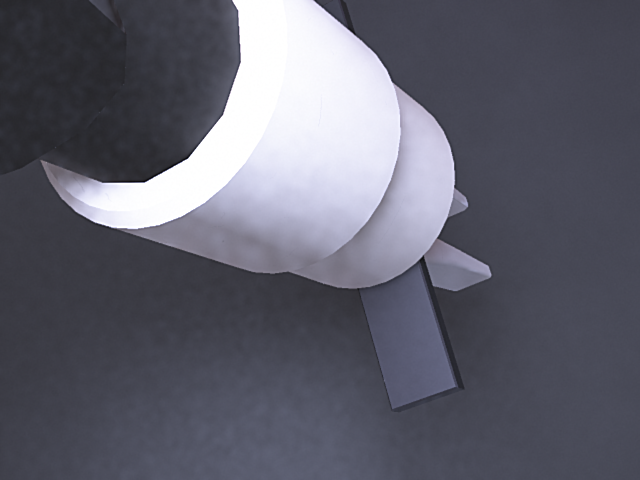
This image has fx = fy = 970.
Of the two, pixel x=628, y=262 and pixel x=313, y=95, which one is farther back?
pixel x=628, y=262
Of the two, pixel x=388, y=227 and pixel x=567, y=183, which one is farther back?
pixel x=567, y=183
What's the distance to pixel x=3, y=401 from the camera position, in millimetres? Roughly is fine. Just the number.
480
So how far away from us is pixel x=359, y=423 in this picture, in millimetres? Roughly is fine. Just the number.
479
Guess how far pixel x=329, y=296 is from the lens. Give it in millimetres. Roughly is fine. Just the number.
495
